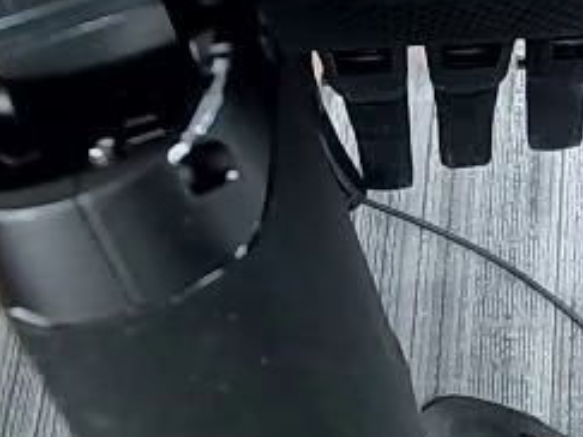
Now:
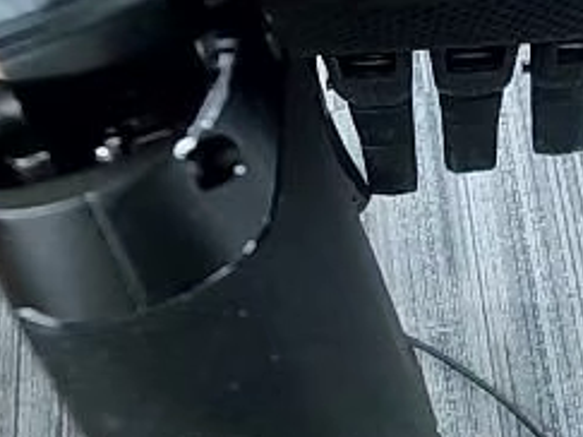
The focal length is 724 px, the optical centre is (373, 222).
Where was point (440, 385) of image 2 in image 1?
[500, 321]
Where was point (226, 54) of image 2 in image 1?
on the gripper
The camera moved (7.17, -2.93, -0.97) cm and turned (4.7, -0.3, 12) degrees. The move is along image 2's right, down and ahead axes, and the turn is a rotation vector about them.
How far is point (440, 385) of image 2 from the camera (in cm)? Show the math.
Match in image 1: (500, 321)
Lens distortion: small
Without the rotation = (500, 321) rotated by (-4.7, 0.3, -12) degrees = (530, 352)
Shift in x = 530 - 440 = 90 px
Pixels from centre = 530 - 373 = 157 px
Depth = (focal length * move right - pixels from centre * move ahead) / shift = (724 * 7.17 - 157 * (-0.97)) / 90 = (5191.08 - (-152.29)) / 90 = 5343.37 / 90 = 59.4 cm
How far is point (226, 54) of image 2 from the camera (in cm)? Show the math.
Match in image 1: it moves with the camera, so can't triangulate
Estimated depth: about 7.0 cm
